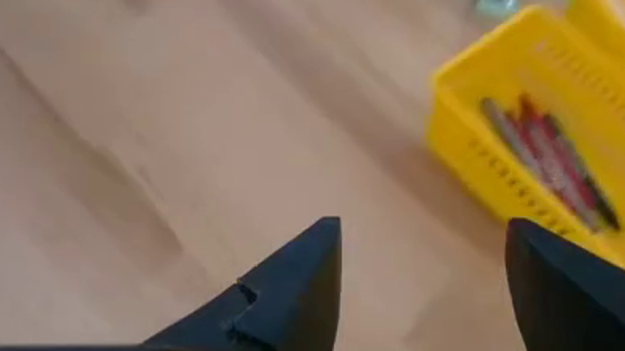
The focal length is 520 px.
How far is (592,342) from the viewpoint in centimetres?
7.0

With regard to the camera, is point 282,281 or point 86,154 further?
point 86,154

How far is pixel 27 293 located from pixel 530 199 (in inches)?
9.25

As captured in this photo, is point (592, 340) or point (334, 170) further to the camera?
point (334, 170)

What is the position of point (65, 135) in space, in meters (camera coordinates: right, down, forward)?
(-0.125, -0.021, 0.283)

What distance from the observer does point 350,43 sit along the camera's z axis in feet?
1.119

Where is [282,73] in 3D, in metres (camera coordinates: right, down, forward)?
(-0.018, -0.063, 0.321)

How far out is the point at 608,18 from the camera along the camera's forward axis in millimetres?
316

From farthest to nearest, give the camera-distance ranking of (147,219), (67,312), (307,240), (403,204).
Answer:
(403,204)
(147,219)
(67,312)
(307,240)

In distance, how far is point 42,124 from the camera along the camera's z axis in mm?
285

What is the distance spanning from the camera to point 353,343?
0.250 meters

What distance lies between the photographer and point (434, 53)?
1.142 ft

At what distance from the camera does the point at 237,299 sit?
72mm

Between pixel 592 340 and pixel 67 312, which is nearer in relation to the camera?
pixel 592 340

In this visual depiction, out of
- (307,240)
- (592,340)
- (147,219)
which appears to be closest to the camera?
(592,340)

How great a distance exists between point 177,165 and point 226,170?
25 millimetres

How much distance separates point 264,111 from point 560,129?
0.625ft

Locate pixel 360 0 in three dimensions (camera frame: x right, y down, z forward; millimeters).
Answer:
(34, -124, 362)

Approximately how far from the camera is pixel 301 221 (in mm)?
277

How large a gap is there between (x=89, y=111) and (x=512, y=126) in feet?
0.811

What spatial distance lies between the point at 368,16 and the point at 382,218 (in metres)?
0.152

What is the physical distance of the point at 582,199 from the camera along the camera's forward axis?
0.296 m

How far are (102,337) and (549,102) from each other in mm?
287
